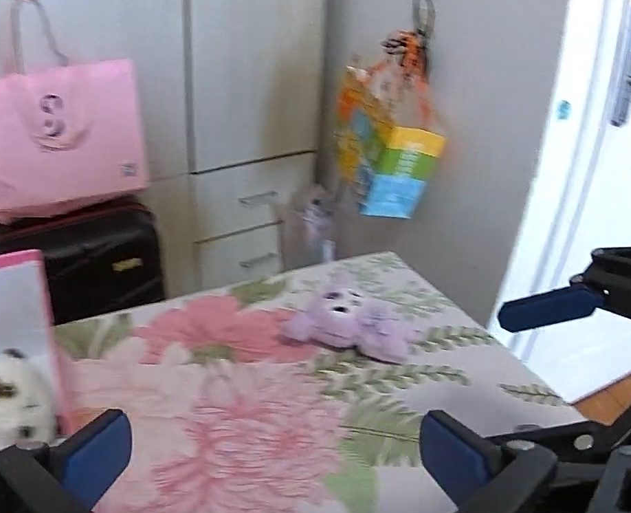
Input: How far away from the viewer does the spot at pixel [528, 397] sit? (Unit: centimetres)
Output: 43.5
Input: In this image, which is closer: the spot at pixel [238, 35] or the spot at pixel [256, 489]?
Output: spot at pixel [256, 489]
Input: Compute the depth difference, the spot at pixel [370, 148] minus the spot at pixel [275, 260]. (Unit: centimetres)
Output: -48.7
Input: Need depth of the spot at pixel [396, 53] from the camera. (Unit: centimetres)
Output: 90.9
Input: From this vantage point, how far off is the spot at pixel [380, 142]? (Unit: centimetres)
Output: 90.2
